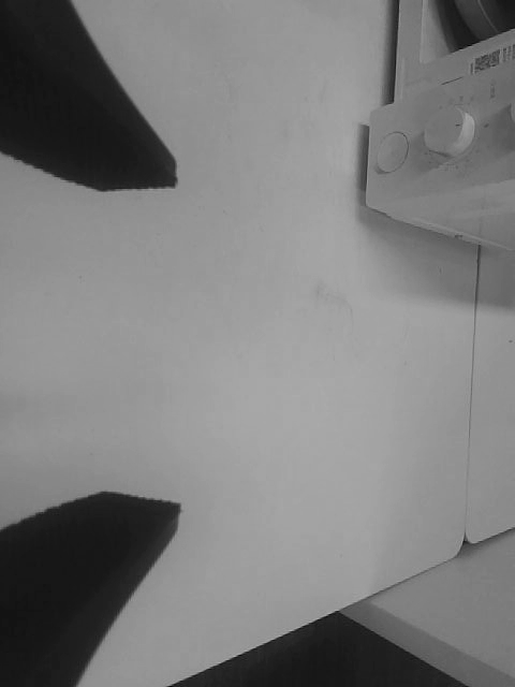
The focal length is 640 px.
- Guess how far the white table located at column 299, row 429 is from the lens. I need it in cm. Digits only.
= 34.0
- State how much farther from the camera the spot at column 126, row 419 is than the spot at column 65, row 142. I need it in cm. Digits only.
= 16.8
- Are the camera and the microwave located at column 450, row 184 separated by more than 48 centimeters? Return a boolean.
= false
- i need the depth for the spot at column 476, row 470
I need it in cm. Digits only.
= 48.5
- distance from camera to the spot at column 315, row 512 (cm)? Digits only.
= 35.2
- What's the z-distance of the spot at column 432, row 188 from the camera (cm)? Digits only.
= 32.3
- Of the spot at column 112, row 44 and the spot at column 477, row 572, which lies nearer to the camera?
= spot at column 112, row 44
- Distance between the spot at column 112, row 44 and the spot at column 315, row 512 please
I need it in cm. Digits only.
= 24.7
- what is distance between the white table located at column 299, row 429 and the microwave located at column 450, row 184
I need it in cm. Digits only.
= 14.4
